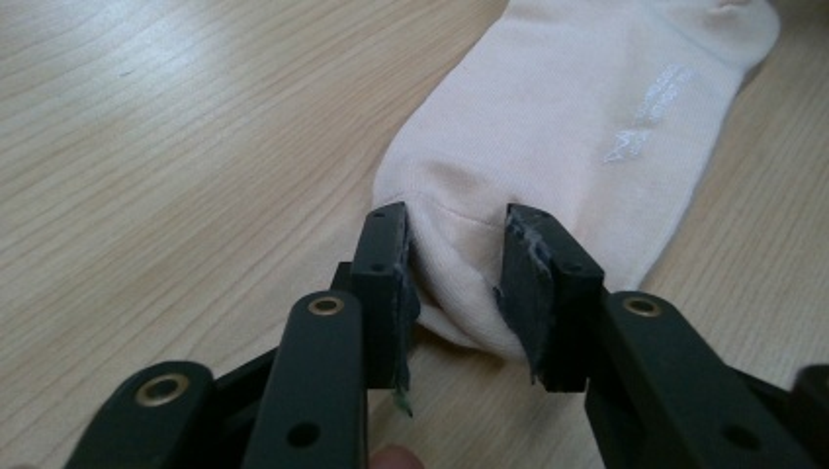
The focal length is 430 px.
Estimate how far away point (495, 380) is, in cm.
10.1
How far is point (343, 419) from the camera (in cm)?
4.9
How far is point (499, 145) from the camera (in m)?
0.114
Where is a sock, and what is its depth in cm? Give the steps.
Position in the image: (567, 122)
Endpoints: (442, 84), (683, 210)
Span in the image = sqrt((683 - 442)**2 + (210 - 84)**2) = 272 px
Real span ~ 8.0 cm
Distance from the camera = focal length * real span / span in the image = 430 * 8.0 / 272 = 12.6 cm
